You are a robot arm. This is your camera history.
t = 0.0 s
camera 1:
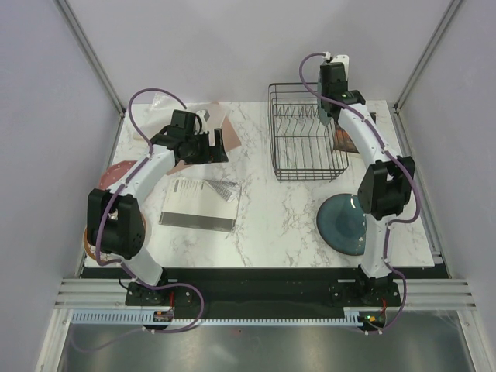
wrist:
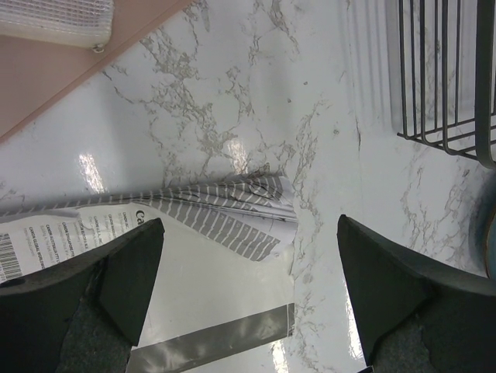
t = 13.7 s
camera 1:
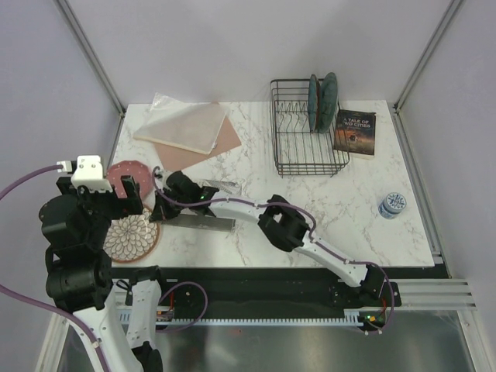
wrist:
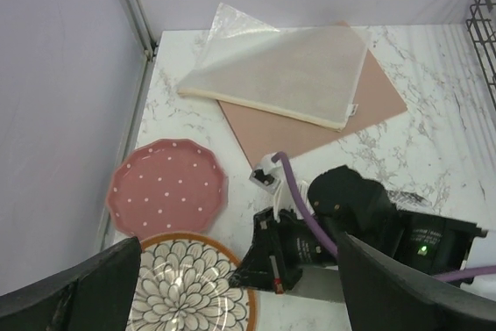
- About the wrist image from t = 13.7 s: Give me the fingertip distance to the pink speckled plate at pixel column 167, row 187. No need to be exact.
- It measures 44 cm.
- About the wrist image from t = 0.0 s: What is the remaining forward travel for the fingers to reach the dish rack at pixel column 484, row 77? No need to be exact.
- 10 cm ahead.
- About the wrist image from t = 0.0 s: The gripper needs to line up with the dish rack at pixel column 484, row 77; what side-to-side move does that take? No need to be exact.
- 15 cm to the right, approximately.
